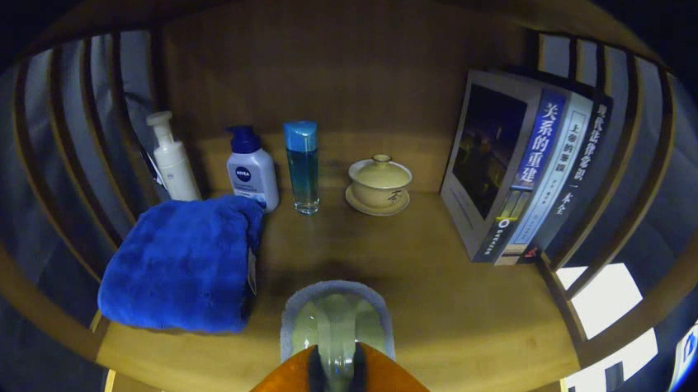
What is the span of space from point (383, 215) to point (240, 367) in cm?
29.6

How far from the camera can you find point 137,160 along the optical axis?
28.1cm

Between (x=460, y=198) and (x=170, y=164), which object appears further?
(x=460, y=198)

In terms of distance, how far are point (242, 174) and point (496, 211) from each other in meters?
0.319

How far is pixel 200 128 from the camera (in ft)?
1.215

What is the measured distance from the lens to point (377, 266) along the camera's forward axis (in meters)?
0.306

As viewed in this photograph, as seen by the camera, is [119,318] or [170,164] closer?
[119,318]

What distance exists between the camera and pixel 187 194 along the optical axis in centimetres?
34.8

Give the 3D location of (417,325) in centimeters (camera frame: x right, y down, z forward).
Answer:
(7.1, 14.5, 23.3)

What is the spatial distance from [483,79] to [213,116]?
0.380m

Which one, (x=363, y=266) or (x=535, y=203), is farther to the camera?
(x=363, y=266)

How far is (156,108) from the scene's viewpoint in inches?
12.10

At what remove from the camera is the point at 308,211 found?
388 mm

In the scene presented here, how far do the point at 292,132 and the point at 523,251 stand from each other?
33.7cm

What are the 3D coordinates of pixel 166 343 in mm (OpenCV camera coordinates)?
(-186, 162, 186)

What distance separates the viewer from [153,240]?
24.0cm

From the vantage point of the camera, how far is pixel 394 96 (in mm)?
358
